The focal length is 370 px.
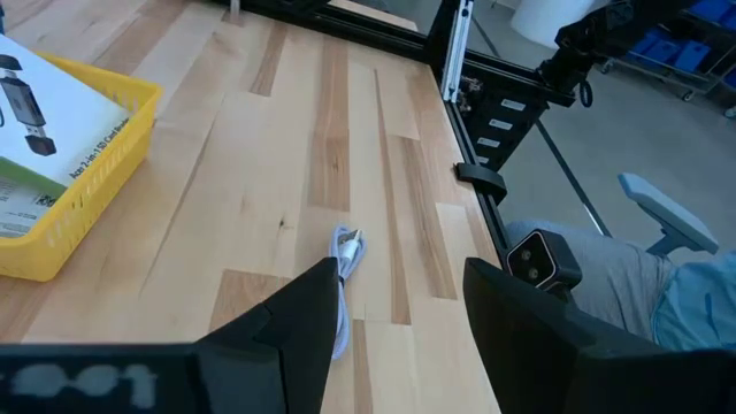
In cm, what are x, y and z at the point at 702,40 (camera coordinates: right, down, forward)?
(318.3, -162.5, 354.8)

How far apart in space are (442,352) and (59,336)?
22.9 centimetres

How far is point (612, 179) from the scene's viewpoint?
237.9 centimetres

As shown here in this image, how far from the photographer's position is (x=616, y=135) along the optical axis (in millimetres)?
2934

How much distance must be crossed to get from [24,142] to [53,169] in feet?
0.068

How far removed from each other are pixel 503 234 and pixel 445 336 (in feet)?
0.469

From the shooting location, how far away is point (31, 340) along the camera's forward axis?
0.191 metres

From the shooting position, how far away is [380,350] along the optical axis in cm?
24.8

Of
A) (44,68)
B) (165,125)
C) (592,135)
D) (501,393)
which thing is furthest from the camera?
(592,135)

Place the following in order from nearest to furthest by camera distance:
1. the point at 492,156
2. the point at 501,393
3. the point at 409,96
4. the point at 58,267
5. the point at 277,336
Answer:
1. the point at 277,336
2. the point at 501,393
3. the point at 58,267
4. the point at 409,96
5. the point at 492,156

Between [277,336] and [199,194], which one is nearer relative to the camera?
[277,336]

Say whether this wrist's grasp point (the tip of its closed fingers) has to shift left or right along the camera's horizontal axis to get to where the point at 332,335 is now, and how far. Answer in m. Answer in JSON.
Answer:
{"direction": "left", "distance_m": 0.020}

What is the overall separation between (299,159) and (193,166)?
9.2cm

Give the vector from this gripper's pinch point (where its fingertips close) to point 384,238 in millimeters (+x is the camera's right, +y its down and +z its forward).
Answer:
(2, 5, 209)

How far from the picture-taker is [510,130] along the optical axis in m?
0.696

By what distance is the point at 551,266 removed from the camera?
0.285m

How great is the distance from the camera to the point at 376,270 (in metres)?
0.293

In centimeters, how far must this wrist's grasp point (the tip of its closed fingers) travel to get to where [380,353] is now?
15.7

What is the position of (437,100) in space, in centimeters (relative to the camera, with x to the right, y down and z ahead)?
(9.5, -15.5, 52.8)

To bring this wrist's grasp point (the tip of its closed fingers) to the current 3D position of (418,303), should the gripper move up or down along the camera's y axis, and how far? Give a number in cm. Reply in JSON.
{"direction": "down", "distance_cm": 5.2}

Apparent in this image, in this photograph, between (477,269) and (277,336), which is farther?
(477,269)

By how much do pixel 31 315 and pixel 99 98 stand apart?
0.153m

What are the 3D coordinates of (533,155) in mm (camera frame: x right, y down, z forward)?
(986, -329, 2258)

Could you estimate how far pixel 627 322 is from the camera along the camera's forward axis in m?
0.437

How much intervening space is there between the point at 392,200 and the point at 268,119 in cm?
15.3

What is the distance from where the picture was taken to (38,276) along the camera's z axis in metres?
0.205
